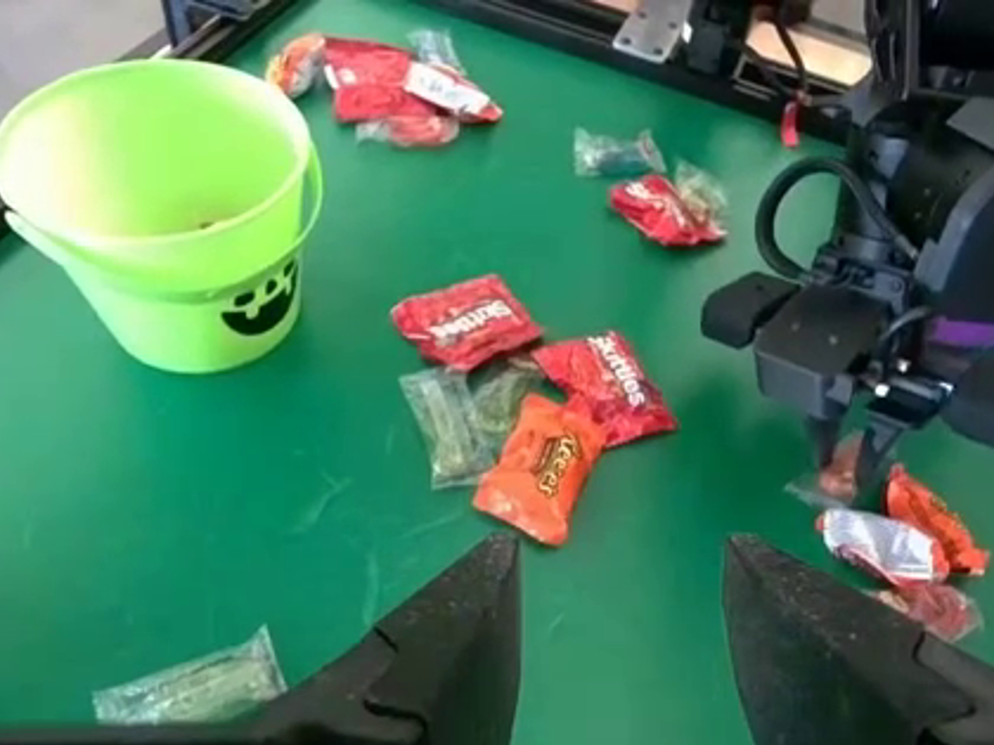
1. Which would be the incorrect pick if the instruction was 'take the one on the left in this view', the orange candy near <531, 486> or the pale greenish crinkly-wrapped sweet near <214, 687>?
The orange candy.
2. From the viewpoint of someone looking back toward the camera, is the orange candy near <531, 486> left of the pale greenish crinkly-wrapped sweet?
Yes.
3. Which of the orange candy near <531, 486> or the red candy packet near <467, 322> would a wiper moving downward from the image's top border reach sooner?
The red candy packet.
